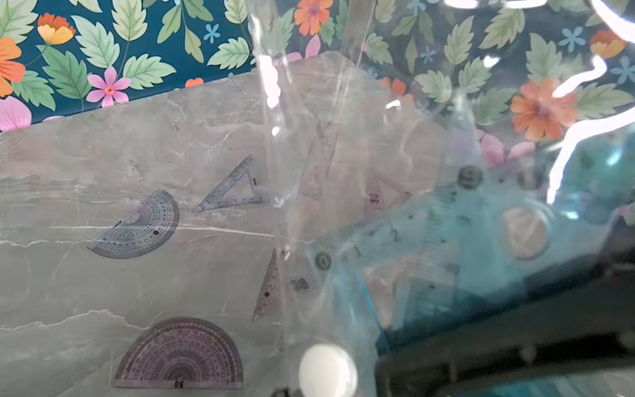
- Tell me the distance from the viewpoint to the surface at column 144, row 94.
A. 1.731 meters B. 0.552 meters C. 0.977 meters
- B
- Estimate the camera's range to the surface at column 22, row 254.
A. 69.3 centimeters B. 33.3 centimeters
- B
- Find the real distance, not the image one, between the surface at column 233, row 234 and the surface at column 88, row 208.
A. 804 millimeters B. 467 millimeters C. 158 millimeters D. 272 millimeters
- C
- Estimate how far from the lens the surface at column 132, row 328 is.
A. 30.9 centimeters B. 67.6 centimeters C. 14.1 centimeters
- A
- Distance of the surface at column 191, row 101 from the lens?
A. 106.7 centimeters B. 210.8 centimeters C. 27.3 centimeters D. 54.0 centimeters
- D
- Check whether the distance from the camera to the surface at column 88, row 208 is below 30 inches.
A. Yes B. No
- A
